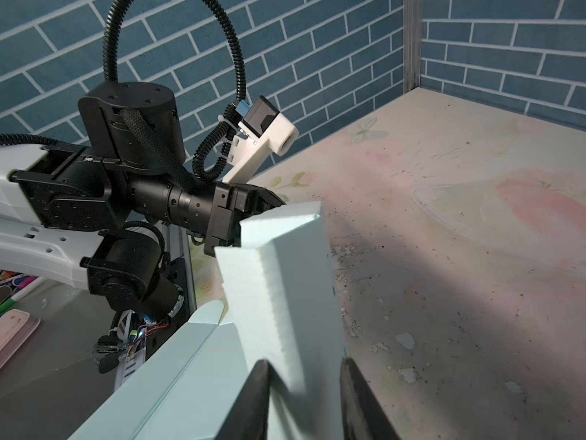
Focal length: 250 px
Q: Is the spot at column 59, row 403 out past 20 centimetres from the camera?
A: Yes
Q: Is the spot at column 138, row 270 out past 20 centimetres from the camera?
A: Yes
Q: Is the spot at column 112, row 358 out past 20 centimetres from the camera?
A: Yes
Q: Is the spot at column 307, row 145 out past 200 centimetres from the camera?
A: No
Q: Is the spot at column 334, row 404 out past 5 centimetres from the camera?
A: Yes
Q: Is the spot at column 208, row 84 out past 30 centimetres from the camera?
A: Yes
